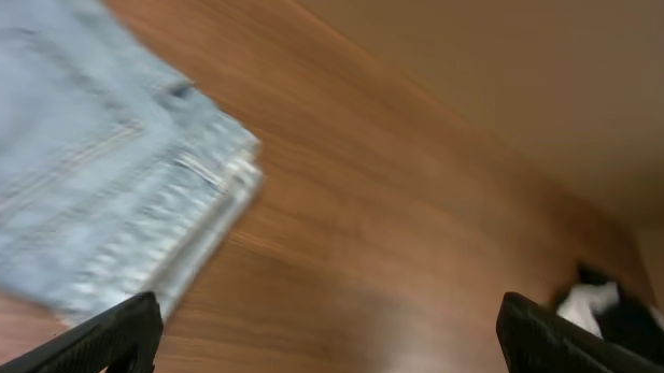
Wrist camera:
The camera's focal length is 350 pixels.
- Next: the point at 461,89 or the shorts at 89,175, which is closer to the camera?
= shorts at 89,175
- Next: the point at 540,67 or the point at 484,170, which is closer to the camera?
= point at 540,67
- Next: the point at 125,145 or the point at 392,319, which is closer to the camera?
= point at 125,145
